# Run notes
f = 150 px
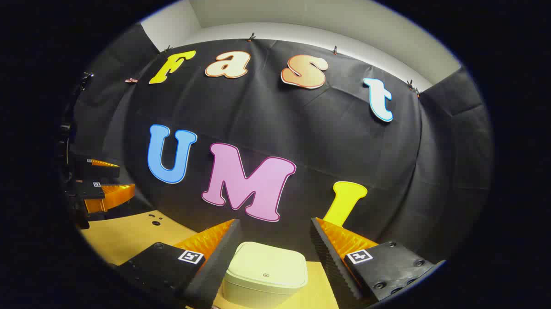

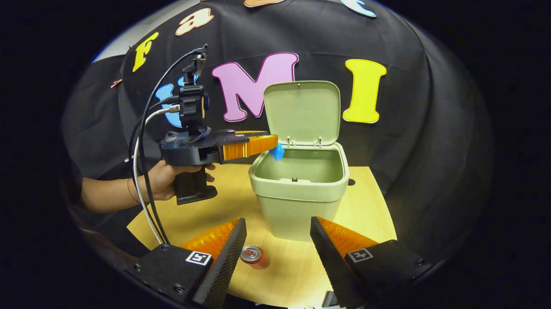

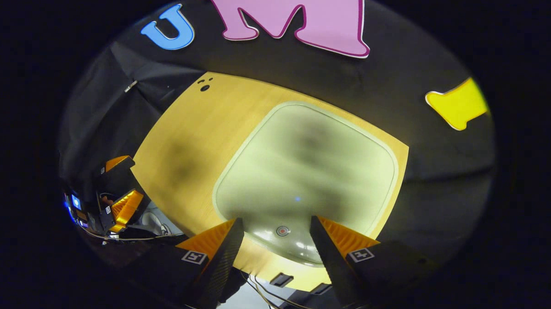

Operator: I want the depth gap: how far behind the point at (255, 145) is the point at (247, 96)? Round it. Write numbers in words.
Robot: thirty-nine centimetres
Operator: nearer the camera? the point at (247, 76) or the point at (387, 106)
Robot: the point at (387, 106)
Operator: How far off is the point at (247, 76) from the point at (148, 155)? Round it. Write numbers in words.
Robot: sixty-five centimetres
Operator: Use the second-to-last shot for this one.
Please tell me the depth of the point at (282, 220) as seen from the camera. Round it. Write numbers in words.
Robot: thirty-two centimetres
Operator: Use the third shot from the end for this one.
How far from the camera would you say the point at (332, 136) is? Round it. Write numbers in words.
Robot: fifty-three centimetres
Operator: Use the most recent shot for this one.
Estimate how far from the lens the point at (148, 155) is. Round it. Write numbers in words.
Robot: fifty-three centimetres
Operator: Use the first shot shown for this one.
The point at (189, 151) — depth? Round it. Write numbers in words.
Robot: fifty-eight centimetres
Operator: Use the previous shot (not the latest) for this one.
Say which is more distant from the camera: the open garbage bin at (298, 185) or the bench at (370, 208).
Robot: the bench
